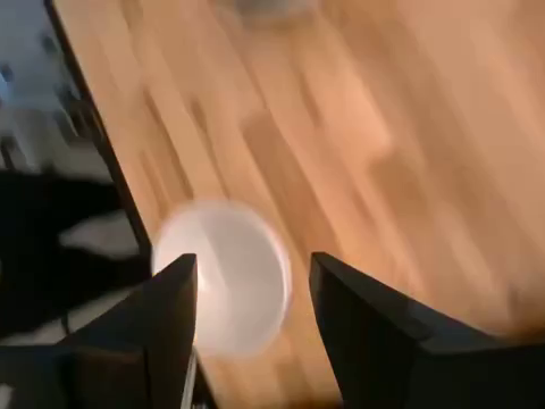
How much distance separates the camera from the pale bowl @ (233, 273)?
(a) 670 mm
(b) 411 mm
=> (b) 411 mm
